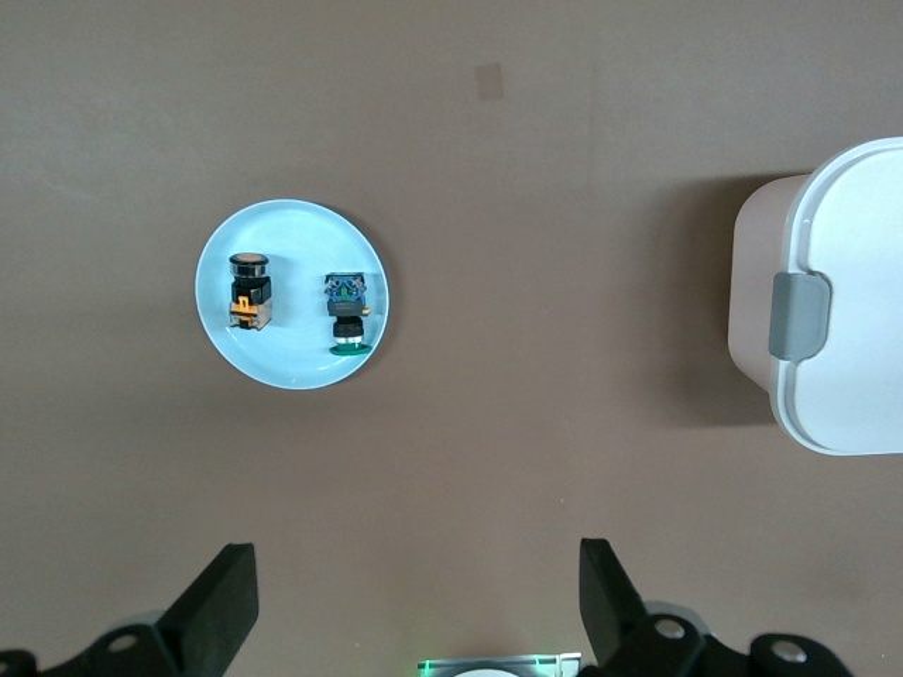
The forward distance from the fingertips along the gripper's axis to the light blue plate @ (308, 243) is 37.4cm.
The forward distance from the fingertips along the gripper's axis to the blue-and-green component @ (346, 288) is 35.8cm.
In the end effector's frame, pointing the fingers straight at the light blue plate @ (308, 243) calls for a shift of 13.3cm to the left and 12.8cm up.
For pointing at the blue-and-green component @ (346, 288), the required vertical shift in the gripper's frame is up.
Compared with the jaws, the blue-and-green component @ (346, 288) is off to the left.
